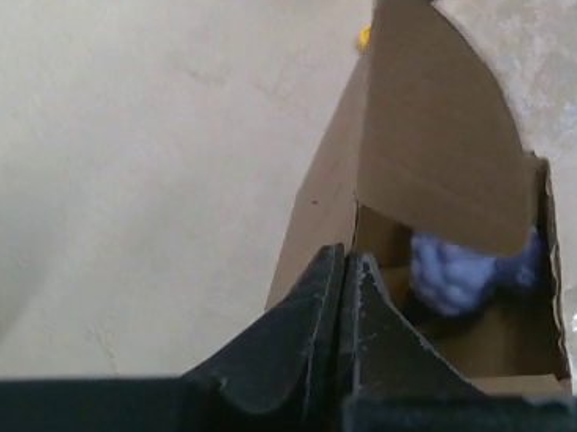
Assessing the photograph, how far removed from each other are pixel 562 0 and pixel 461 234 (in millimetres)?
346

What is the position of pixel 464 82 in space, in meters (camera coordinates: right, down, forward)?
(0.035, -0.026, 0.117)

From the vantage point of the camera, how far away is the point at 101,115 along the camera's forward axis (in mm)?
363

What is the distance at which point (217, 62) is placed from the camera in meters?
0.378

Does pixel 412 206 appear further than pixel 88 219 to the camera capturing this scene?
No

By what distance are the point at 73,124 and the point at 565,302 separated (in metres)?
0.288

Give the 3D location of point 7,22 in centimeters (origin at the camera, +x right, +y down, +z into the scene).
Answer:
(-17.0, -11.8, 39.0)

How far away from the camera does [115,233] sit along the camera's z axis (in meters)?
0.334

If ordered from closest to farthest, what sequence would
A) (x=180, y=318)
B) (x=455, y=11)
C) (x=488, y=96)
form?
1. (x=488, y=96)
2. (x=180, y=318)
3. (x=455, y=11)

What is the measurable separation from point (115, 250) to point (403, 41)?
24.3 cm

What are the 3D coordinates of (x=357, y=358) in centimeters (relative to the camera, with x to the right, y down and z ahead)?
(0.9, 1.9, 8.3)

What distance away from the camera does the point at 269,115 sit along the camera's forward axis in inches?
14.25

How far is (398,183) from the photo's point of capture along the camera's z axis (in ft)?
0.436

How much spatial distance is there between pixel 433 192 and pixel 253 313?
19.9 cm

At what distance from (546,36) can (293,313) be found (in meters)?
0.357

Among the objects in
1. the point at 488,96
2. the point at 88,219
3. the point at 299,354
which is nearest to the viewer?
the point at 299,354

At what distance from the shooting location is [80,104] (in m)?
0.366

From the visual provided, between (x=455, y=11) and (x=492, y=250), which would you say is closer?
(x=492, y=250)

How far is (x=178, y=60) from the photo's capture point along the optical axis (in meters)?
0.378

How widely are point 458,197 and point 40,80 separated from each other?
31.3 centimetres

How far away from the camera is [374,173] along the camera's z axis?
135 mm

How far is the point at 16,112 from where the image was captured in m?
0.365
